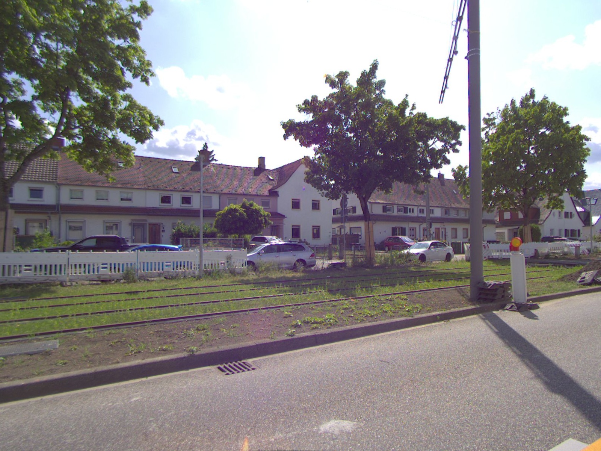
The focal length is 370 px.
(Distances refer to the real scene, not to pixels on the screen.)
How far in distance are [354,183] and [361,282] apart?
783cm

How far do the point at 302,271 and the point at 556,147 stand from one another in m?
21.0

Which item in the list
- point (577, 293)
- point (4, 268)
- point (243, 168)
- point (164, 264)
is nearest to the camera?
point (577, 293)

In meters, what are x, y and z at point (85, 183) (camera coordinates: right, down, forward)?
(-16.70, -3.11, 28.36)

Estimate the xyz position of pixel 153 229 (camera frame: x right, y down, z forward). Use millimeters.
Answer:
(-12409, 294, 30986)

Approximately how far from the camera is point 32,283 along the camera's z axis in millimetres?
10804

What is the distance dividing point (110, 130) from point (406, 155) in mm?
13371

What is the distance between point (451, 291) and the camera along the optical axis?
398 inches

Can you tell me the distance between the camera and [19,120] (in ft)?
45.6

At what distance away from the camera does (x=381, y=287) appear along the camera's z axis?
34.1 feet

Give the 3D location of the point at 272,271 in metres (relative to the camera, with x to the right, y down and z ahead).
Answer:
(-1.14, 1.80, 14.92)

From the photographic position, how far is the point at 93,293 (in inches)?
385

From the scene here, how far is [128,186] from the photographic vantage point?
30.0 m

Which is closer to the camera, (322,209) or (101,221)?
(101,221)

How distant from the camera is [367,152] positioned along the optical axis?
61.4 feet

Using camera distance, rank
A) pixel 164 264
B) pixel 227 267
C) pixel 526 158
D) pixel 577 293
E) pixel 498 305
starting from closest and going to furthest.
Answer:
1. pixel 498 305
2. pixel 577 293
3. pixel 164 264
4. pixel 227 267
5. pixel 526 158

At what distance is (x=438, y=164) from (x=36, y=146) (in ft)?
61.8

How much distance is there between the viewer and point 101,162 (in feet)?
48.6

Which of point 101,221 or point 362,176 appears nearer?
point 362,176

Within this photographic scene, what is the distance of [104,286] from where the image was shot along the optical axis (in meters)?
11.0

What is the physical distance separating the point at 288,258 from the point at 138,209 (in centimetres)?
1806

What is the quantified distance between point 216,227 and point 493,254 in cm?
1861

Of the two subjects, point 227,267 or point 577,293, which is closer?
point 577,293
